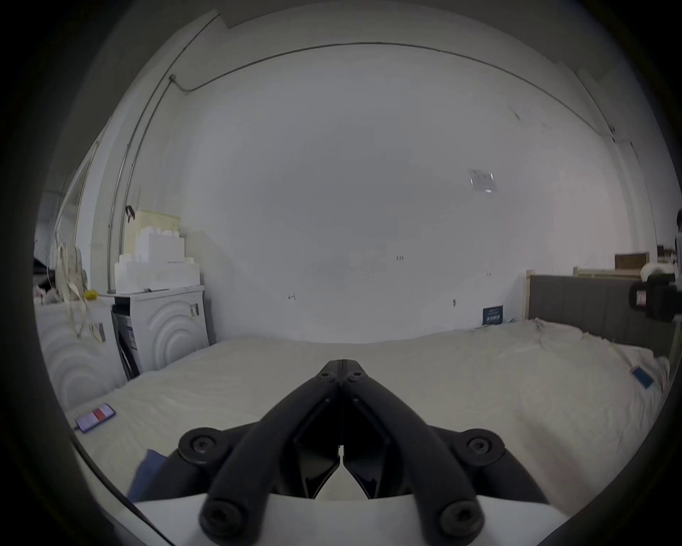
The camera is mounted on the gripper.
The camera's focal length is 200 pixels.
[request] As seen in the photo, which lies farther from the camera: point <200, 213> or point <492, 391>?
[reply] Point <200, 213>, by depth.
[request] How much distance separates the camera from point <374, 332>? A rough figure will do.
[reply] Point <374, 332> sits about 112 cm away.
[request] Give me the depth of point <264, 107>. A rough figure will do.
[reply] That's 115 cm.
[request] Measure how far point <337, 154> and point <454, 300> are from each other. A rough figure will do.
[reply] That's roughly 115 cm.
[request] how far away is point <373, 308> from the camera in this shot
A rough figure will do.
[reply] Roughly 112 cm from the viewpoint.
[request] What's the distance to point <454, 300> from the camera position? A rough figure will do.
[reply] Close to 109 cm.
